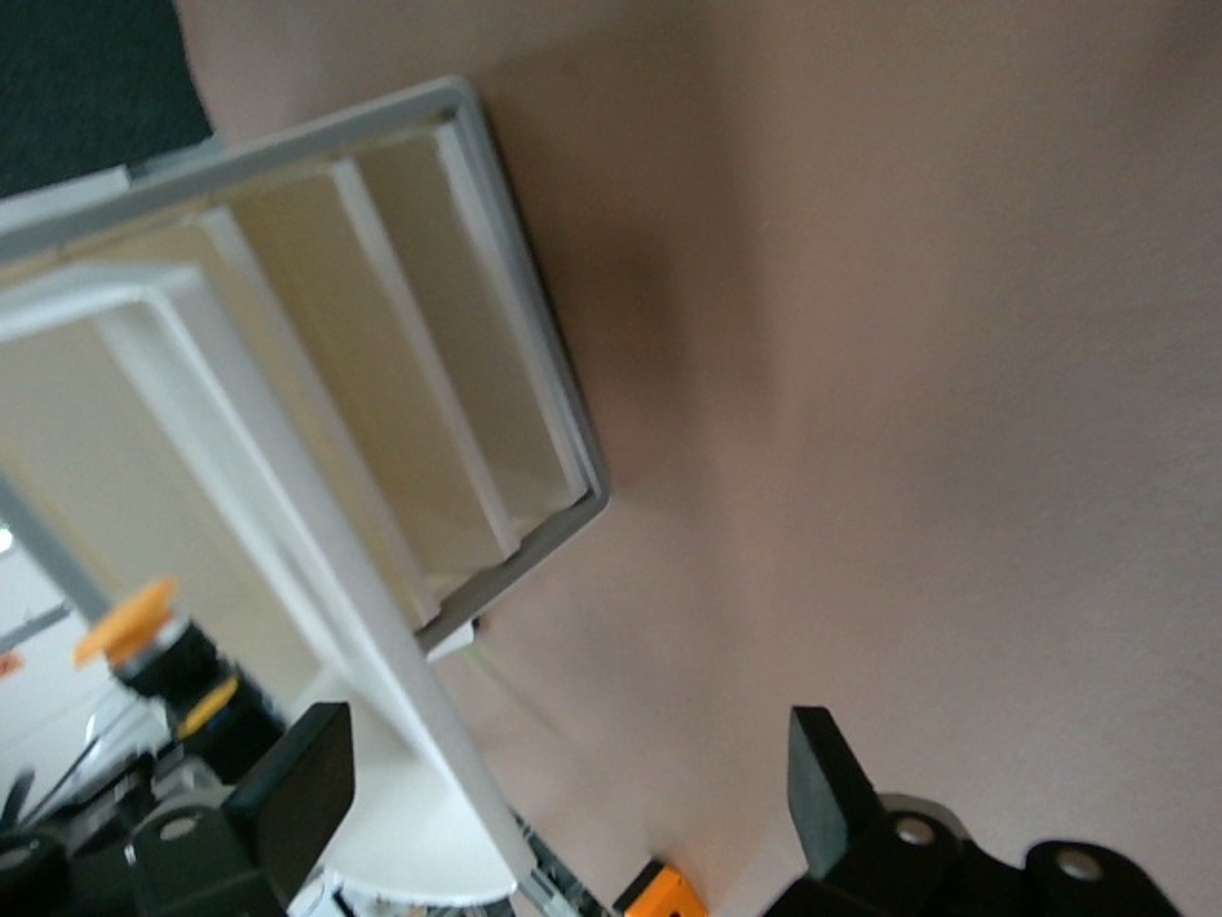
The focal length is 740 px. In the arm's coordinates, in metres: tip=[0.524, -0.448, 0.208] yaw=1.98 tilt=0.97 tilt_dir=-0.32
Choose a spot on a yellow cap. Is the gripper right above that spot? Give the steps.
Yellow cap: at (125, 621)
Going straight down, the gripper lands at: (981, 344)
Error right in the picture ≈ -0.241 m
Error up in the picture ≈ -0.122 m
Picture right, in the arm's axes = (cos(yaw), sin(yaw)) = (cos(1.98), sin(1.98)) = (-0.398, 0.917)
Picture up, in the arm's axes = (-sin(yaw), cos(yaw)) = (-0.917, -0.398)
Move = error right * picture right + error up * picture up = -0.241 * (-0.398, 0.917) + (-0.122) * (-0.917, -0.398) = (0.208, -0.172) m
Target = tip + move = (0.524, -0.448) + (0.208, -0.172) = (0.732, -0.620) m
Length of the move = sqrt(0.208^2 + (-0.172)^2) = 0.270 m
Lined up (within 0.02 m)? 0.270 >= 0.02, so no
